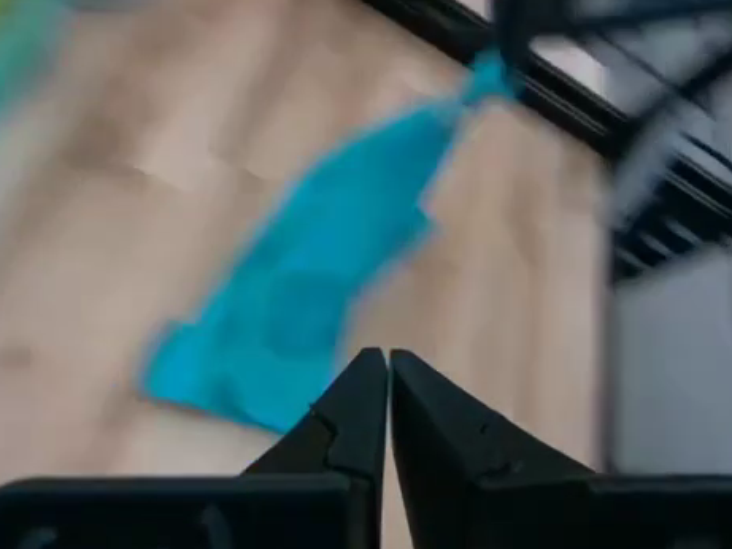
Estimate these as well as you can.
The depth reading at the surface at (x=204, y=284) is 35.7 cm.
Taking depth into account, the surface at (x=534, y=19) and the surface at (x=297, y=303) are 22.8 cm apart.
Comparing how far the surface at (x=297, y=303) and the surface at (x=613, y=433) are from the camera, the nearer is the surface at (x=297, y=303).
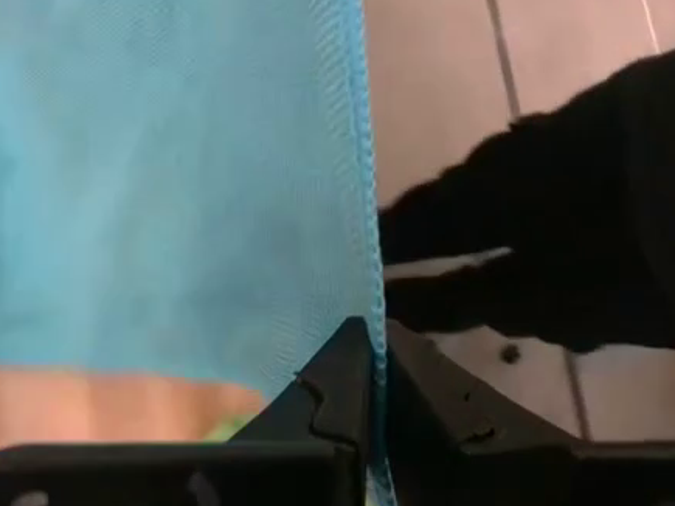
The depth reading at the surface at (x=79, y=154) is 25.7 cm.
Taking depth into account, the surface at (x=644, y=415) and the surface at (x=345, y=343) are 244.5 cm apart.
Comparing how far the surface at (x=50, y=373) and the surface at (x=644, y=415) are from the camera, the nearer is the surface at (x=50, y=373).
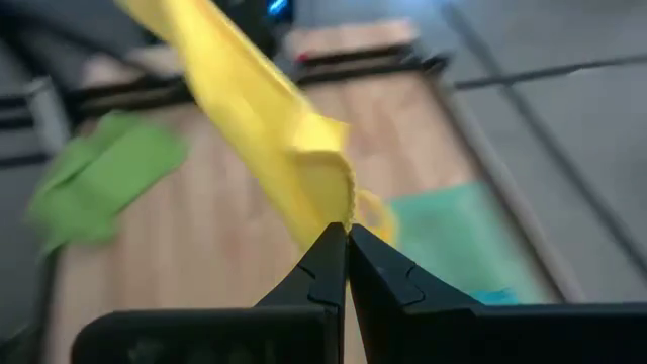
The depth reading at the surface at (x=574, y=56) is 218.7 cm.
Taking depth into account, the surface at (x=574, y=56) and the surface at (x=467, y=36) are 72.1 cm apart.
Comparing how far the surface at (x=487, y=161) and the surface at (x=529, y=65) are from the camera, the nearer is the surface at (x=487, y=161).
